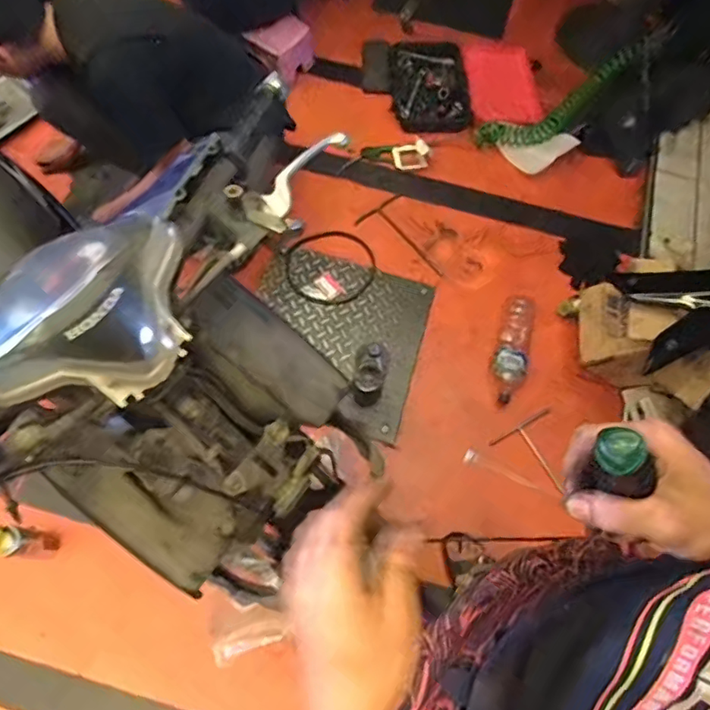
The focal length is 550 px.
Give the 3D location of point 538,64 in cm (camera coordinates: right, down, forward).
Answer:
(71.7, -113.4, 216.4)

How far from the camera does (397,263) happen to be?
5.816ft

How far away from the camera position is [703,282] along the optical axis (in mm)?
1323

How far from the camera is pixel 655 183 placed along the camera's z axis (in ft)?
6.901

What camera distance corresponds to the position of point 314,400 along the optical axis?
2.397 ft

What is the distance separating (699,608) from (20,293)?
545mm

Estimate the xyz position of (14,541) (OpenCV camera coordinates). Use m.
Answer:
(-0.725, 0.397, 1.182)

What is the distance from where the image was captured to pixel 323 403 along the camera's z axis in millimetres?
742

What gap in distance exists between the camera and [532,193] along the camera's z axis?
6.546 ft

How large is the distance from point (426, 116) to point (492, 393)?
1068 mm

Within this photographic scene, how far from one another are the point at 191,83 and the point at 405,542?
1.403m

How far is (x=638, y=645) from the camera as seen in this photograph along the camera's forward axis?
1.019 ft

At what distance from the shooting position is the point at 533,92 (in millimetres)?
2332

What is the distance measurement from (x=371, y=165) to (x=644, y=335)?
1.081 metres

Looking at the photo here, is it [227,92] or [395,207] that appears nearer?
[227,92]

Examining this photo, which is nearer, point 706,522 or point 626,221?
point 706,522

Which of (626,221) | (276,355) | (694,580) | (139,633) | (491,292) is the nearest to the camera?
(694,580)

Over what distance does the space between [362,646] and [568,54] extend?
2.332 m

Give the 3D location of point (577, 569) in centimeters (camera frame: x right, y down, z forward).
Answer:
(20.0, 19.3, 49.9)

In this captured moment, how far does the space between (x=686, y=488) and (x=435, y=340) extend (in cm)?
133.3

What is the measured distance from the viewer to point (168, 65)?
1.358 m

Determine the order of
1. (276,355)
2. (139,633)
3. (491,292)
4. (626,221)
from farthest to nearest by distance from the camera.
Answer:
(626,221)
(491,292)
(139,633)
(276,355)
